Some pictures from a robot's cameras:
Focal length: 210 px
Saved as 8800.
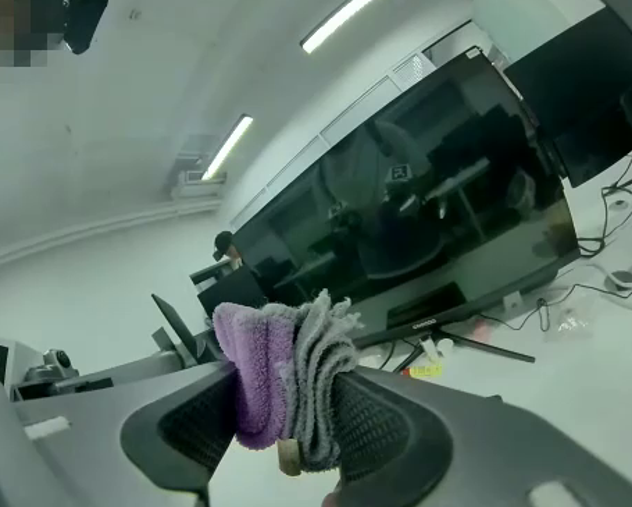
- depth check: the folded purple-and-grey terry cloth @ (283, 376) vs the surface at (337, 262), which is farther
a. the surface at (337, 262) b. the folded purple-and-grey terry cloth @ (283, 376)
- a
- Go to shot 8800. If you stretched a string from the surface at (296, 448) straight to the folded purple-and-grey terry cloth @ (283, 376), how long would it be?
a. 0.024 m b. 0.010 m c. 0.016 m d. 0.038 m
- d
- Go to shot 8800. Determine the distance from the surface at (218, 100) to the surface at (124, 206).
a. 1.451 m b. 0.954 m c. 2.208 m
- c
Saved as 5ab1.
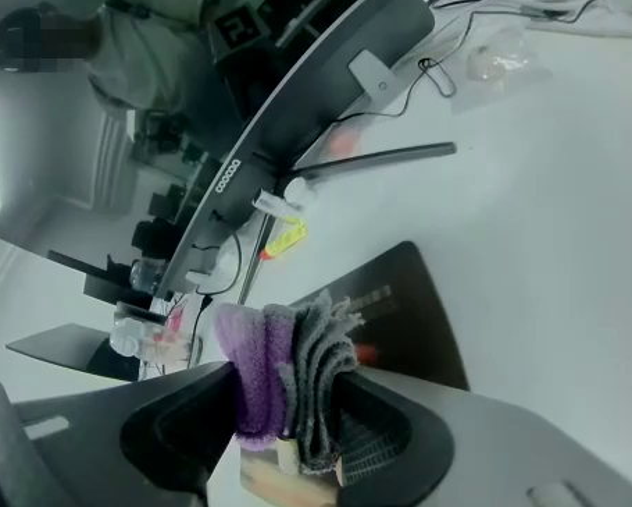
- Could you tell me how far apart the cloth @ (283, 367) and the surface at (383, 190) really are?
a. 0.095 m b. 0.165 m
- b
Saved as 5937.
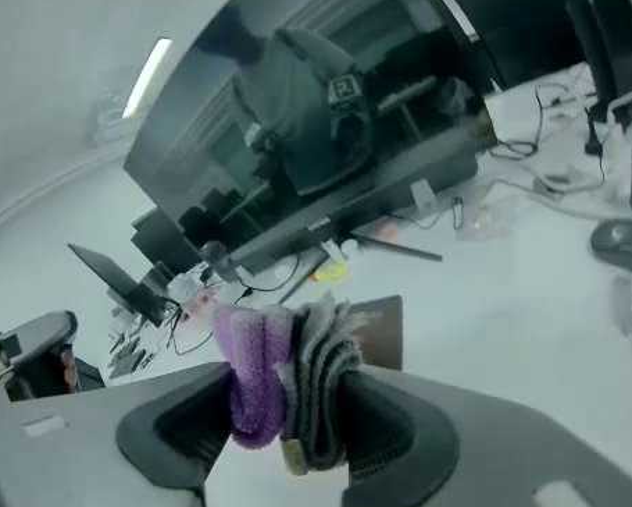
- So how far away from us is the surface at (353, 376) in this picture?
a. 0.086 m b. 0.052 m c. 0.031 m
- a
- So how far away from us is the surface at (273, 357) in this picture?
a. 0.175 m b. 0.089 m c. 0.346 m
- b
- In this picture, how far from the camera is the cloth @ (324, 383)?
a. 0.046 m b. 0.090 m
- b
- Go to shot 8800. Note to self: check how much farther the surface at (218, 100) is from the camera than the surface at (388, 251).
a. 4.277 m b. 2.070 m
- b
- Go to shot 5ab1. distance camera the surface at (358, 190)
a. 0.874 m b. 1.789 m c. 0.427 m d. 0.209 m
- d
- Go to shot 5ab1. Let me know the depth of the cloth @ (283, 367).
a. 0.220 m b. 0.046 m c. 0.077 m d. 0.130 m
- c
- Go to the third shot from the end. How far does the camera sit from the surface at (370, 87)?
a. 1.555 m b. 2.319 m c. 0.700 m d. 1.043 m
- b
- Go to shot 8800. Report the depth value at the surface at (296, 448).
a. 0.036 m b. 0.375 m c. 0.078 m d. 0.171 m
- c
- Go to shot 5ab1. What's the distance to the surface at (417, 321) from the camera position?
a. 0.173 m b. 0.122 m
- b
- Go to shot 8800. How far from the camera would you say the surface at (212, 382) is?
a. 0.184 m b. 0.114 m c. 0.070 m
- c
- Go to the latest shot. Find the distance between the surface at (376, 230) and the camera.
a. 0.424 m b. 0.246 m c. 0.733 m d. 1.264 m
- a
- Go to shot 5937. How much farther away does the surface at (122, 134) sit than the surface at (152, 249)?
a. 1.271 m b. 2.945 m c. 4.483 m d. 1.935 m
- a
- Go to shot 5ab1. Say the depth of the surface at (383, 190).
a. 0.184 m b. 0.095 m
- a
